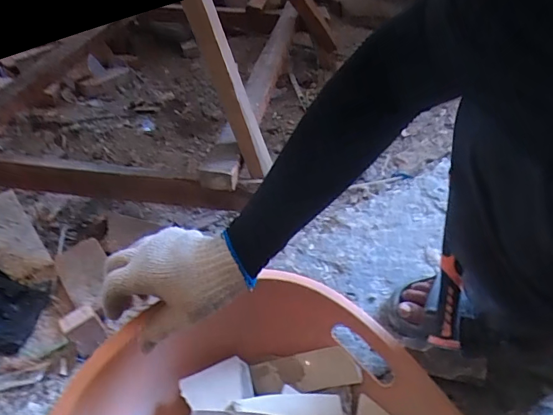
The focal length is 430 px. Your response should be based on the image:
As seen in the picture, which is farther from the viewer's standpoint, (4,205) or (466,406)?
(4,205)

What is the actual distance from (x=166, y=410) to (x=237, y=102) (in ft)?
1.501

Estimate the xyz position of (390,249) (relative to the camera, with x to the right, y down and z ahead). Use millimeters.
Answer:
(195, 73, 745)

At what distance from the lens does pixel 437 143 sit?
1.117 metres

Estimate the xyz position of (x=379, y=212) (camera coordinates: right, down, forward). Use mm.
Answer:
(192, 9, 816)

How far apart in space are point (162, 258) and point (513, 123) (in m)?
0.323

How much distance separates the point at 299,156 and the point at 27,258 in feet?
2.352

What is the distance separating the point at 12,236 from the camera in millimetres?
916

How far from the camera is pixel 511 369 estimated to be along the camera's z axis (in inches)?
22.22

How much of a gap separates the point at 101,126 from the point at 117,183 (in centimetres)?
55.5

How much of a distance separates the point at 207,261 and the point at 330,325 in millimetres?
201

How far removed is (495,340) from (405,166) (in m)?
0.591

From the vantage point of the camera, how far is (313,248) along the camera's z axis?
0.756 m

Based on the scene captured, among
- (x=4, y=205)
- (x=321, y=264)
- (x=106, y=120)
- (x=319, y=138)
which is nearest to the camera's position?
(x=319, y=138)

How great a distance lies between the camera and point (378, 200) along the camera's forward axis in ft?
2.788

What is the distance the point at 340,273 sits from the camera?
2.354 ft

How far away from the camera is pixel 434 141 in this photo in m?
1.115

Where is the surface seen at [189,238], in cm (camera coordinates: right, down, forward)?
(-9.1, 3.2, 44.8)

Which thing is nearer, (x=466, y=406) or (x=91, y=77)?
(x=466, y=406)

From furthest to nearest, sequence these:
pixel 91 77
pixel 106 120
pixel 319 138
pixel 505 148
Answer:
pixel 91 77
pixel 106 120
pixel 319 138
pixel 505 148

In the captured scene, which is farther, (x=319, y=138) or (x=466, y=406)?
(x=466, y=406)

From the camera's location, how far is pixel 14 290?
80.0cm

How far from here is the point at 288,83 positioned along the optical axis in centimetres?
139.8
